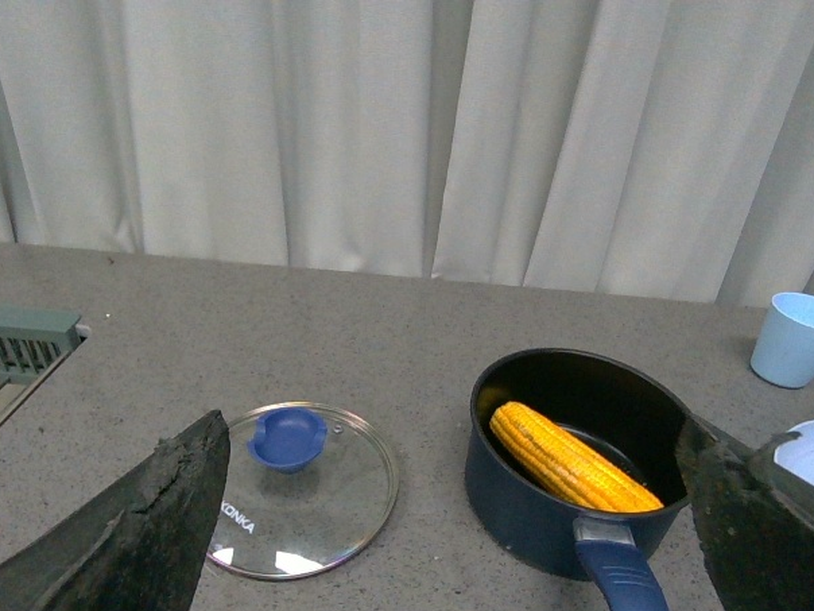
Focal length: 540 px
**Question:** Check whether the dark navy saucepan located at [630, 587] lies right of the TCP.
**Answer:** yep

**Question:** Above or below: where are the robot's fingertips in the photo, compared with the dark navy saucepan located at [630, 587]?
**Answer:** above

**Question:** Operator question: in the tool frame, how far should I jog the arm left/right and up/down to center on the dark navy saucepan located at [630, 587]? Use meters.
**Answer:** 0.111 m right and 0.190 m down

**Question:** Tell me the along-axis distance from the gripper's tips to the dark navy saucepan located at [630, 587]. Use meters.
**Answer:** about 0.097 m

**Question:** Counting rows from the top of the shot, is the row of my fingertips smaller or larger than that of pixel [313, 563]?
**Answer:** smaller

